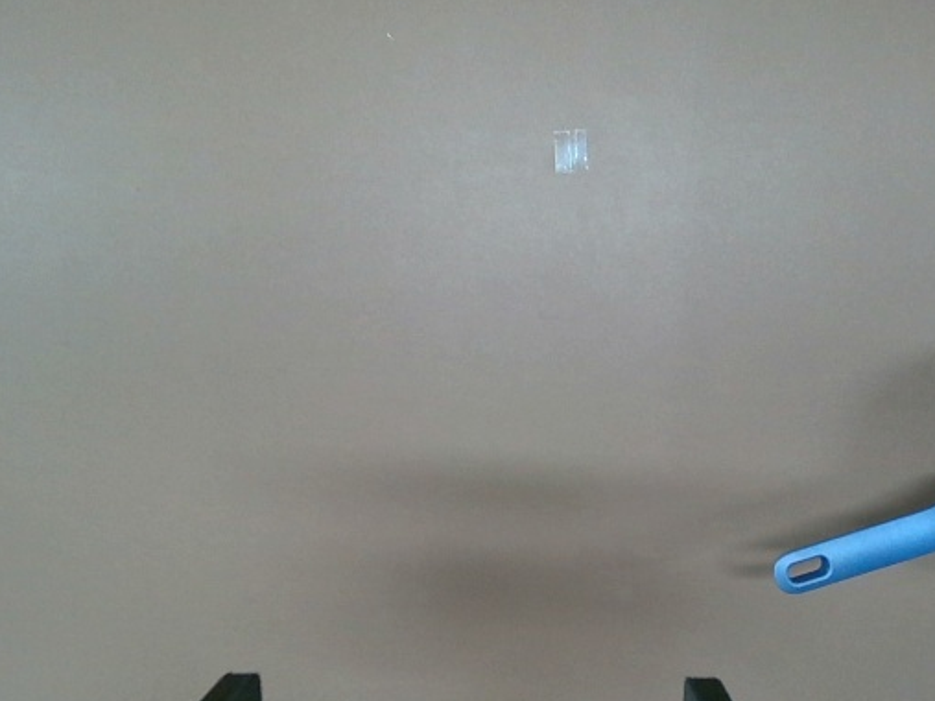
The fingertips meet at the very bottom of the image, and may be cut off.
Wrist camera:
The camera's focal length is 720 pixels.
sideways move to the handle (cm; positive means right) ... +24.7
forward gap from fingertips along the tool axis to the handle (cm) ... 29.5
